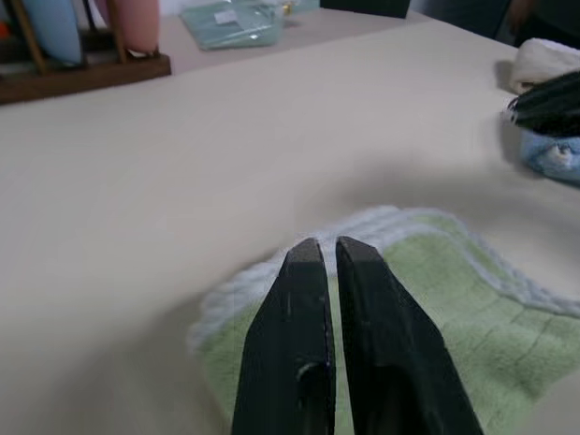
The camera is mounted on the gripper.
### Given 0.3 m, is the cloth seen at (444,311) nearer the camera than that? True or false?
True.

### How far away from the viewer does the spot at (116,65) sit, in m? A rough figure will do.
0.37

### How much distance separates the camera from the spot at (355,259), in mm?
80

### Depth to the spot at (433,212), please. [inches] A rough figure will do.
9

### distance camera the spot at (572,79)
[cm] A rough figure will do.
17

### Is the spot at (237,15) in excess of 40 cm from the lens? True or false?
True.

